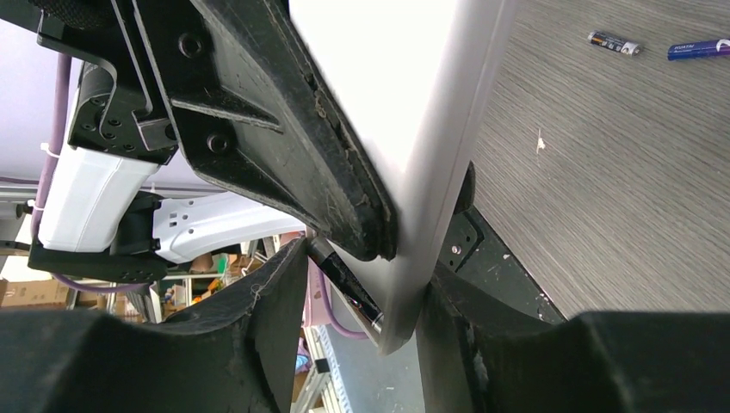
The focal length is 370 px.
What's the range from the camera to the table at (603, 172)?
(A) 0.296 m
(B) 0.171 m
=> A
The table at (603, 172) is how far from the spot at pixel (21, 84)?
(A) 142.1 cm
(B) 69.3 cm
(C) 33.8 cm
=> B
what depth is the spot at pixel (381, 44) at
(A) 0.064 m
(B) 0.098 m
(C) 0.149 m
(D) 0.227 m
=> A
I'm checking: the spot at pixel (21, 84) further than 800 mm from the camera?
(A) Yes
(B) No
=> B
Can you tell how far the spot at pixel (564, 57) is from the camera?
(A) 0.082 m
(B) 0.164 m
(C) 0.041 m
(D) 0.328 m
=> D
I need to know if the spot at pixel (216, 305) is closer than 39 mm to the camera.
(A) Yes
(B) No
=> B
